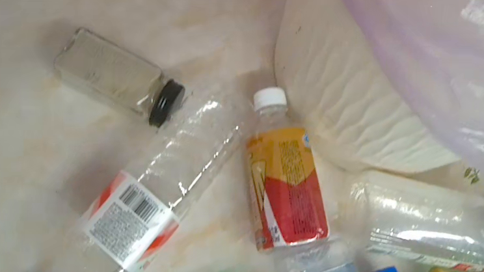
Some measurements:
Q: Is the red-and-white label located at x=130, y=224 under 0.03 metres wide?
A: No.
Q: which way does the black lid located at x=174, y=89 move in the image to get to the red-and-white label, up or down?
A: Down.
